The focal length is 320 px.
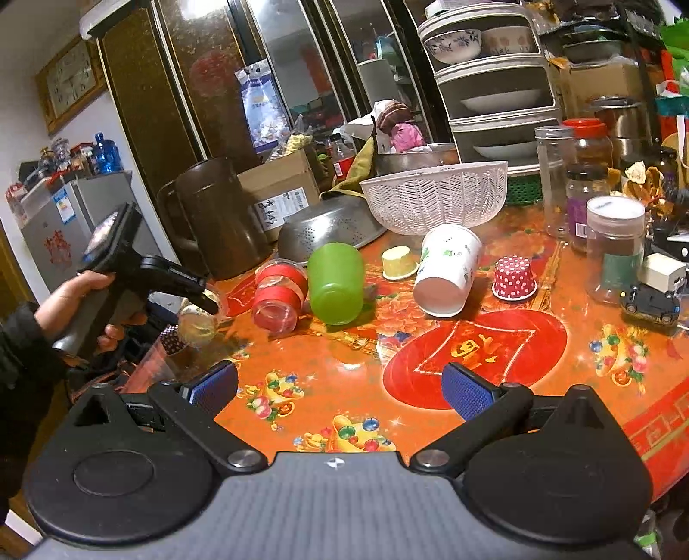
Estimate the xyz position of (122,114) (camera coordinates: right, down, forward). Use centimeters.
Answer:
(-95.2, -75.7, 100.6)

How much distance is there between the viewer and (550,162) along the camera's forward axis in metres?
0.324

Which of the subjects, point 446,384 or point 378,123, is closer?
point 446,384

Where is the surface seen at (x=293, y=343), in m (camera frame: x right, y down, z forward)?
(-0.055, 0.064, 0.367)

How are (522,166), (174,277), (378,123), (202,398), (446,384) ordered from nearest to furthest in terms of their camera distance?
(202,398) → (446,384) → (174,277) → (522,166) → (378,123)

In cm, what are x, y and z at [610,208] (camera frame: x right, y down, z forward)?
(24.3, -7.1, 20.5)

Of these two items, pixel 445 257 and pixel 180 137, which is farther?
pixel 180 137

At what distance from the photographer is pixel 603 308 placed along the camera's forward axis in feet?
0.750

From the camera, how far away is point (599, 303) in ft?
0.771

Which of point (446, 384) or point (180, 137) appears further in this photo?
point (180, 137)

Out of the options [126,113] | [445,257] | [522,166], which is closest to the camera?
[445,257]

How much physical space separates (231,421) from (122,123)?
55.50 inches

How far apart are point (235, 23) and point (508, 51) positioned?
110.0 centimetres

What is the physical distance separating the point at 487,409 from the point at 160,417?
0.091 meters

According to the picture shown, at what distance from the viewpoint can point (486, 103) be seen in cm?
47.4

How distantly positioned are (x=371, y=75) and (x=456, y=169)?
97.5 centimetres

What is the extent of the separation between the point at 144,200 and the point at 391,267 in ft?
6.149

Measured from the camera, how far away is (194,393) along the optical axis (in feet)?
0.309

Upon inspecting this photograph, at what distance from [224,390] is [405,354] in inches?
8.09

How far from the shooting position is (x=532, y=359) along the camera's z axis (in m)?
0.224

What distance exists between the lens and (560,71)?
0.653 metres

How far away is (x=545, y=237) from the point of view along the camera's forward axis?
0.374 m

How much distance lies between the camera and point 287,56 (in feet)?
3.292
